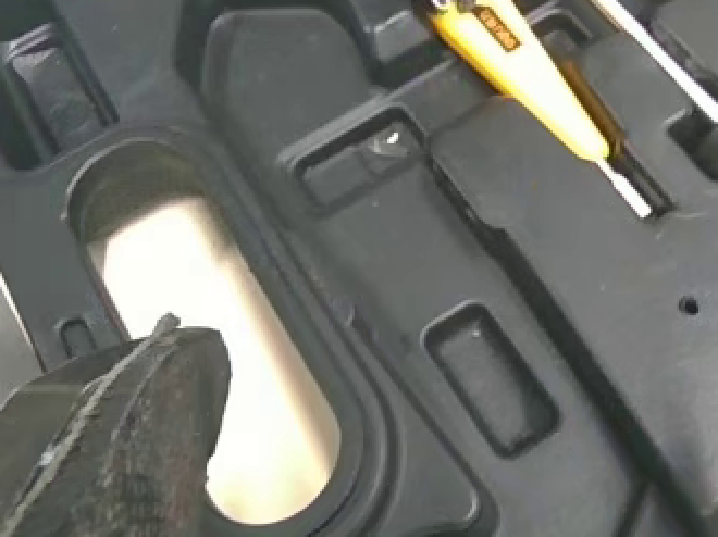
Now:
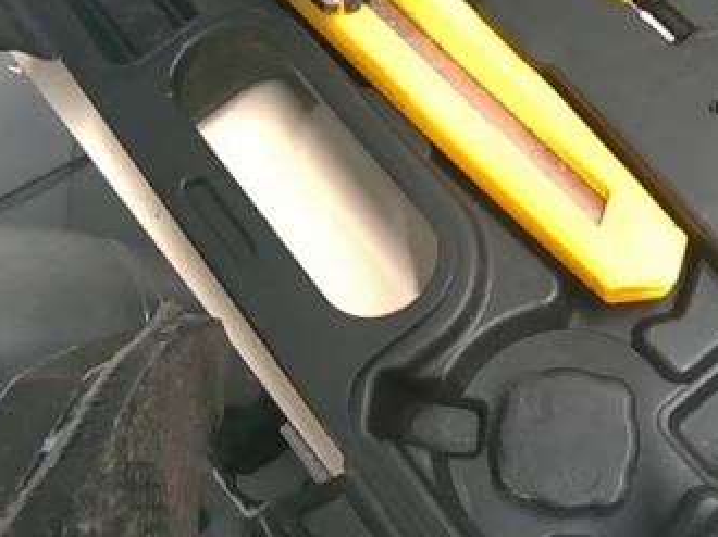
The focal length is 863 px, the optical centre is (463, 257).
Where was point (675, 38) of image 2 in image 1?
[649, 213]
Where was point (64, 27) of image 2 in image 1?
out of view
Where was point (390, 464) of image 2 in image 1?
out of view
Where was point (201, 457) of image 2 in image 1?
on the gripper
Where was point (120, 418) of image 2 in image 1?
on the gripper
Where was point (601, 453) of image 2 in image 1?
out of view
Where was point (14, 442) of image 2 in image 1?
on the gripper
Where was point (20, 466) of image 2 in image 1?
on the gripper
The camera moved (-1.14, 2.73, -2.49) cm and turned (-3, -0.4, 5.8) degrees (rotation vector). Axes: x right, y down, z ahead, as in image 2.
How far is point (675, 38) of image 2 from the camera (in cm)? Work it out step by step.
In image 1: (649, 213)
Lens distortion: small
Corrected for the turn = (649, 213) rotated by (3, 0.4, -5.8) degrees = (648, 148)
Shift in y = 148 − 38 = 110 px
Pixels from centre = 148 − 257 = -109 px
Depth = (focal length × move down − pixels from centre × move ahead) / shift = (863 × 2.73 − (-109) × (-2.49)) / 110 = (2355.99 − 271.41) / 110 = 2084.58 / 110 = 19.0 cm
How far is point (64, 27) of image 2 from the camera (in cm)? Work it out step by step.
In image 1: out of view, so can't triangulate
Estimated depth ≈ 20.4 cm
